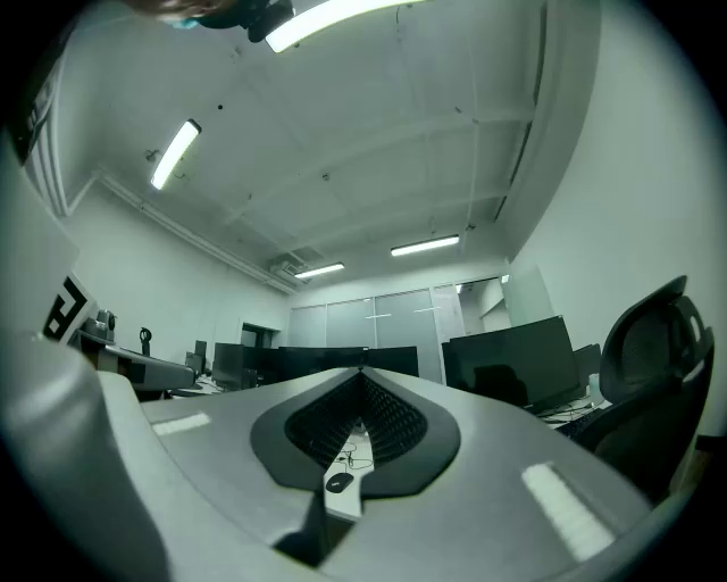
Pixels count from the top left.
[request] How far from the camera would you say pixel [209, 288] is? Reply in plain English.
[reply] It's about 2.64 m away.
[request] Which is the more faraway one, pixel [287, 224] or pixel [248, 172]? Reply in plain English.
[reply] pixel [287, 224]
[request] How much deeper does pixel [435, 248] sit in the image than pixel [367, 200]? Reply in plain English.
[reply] Approximately 0.66 m.
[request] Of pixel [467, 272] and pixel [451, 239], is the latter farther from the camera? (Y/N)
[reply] N.
